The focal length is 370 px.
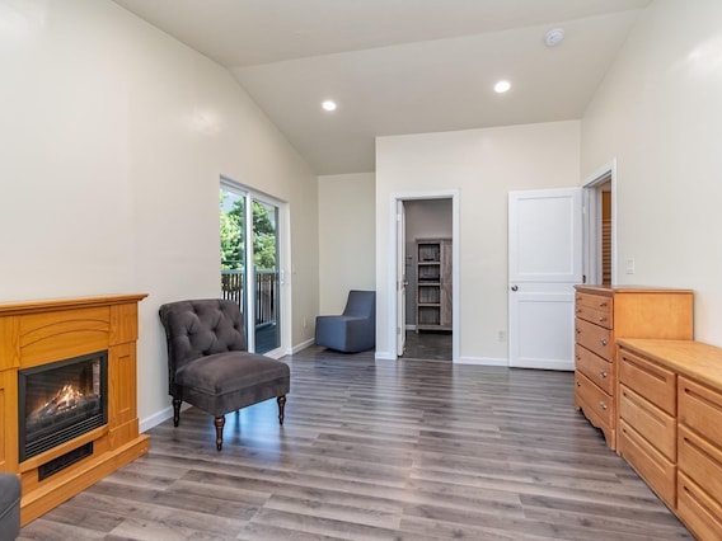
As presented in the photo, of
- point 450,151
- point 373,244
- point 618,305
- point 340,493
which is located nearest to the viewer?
point 340,493

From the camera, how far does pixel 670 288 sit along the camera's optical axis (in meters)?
2.40

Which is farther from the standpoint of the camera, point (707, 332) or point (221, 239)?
point (221, 239)

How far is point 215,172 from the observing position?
11.2 ft

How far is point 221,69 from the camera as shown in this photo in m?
3.53

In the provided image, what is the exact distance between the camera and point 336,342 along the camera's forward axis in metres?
5.02

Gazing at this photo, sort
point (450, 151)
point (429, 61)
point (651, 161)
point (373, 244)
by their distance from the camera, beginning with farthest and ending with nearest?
point (373, 244) > point (450, 151) > point (429, 61) > point (651, 161)

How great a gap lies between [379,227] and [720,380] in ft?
11.9

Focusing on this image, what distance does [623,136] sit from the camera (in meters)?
3.13

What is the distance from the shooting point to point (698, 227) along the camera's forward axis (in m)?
2.20

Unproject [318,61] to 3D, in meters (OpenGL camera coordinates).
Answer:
(-0.41, 2.01, -3.53)

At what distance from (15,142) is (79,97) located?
0.51 m

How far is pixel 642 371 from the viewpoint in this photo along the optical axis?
197 centimetres

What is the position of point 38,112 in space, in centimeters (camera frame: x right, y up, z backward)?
(-175, 86, -199)

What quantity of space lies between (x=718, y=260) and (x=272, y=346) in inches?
169

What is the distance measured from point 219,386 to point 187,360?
471mm

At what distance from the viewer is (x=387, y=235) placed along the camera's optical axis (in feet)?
15.5

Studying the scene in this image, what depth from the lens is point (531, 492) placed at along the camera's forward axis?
6.19 feet

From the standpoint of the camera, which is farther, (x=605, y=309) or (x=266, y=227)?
(x=266, y=227)

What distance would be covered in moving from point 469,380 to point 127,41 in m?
4.09

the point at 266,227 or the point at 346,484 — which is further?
the point at 266,227

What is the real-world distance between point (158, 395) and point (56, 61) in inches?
89.0

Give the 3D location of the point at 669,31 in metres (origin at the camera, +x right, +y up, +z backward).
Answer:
(2.10, 1.63, -2.50)
